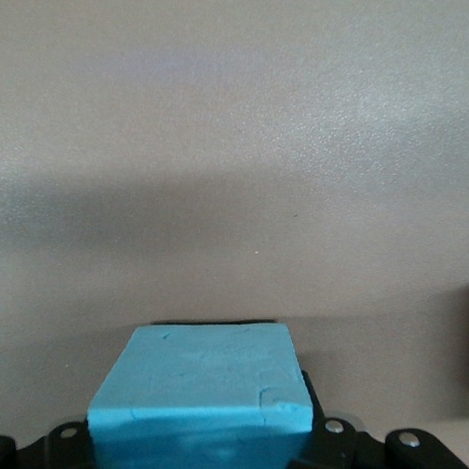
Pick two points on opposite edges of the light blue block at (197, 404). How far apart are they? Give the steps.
Physical size ≈ 6.3 cm
Opposite edges: (90, 404), (311, 404)
Size in pixels = 311 - 90 = 221 px
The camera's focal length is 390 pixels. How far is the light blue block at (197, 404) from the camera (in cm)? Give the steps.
Depth = focal length * physical size / size in pixels = 390 * 6.3 / 221 = 11.1 cm
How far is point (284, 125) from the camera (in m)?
0.153
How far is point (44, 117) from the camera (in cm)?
15.1
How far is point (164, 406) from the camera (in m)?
0.108
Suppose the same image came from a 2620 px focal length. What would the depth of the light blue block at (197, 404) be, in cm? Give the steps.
Depth = focal length * physical size / size in pixels = 2620 * 6.3 / 221 = 74.7 cm
